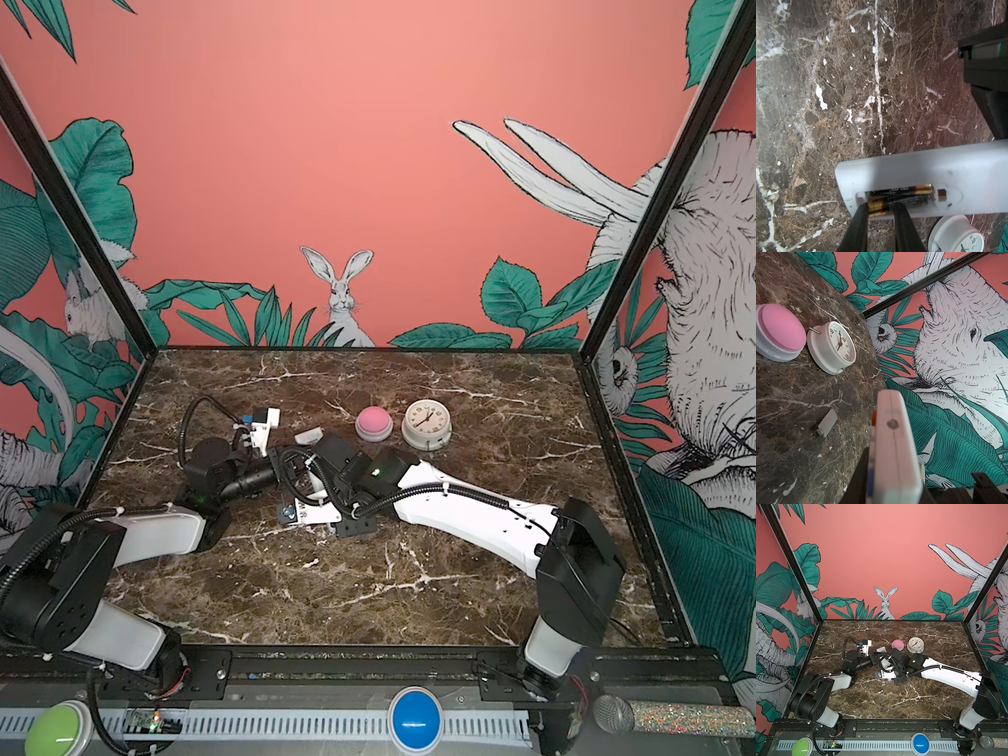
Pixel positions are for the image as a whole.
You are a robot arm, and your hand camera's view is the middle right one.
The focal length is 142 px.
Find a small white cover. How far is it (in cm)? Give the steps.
Location: (827, 423)
Endpoints: (819, 435), (834, 410)
Size in pixels = sqrt((834 - 819)**2 + (435 - 410)**2) = 29 px
True size ~ 5.9 cm
Depth = focal length * true size / size in pixels = 142 * 5.9 / 29 = 28.9 cm
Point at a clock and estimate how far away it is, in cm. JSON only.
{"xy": [834, 347], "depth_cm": 29.0}
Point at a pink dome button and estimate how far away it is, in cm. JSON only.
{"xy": [775, 333], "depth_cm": 20.2}
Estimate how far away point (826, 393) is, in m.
0.307
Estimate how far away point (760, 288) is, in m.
0.237
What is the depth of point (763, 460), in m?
0.170
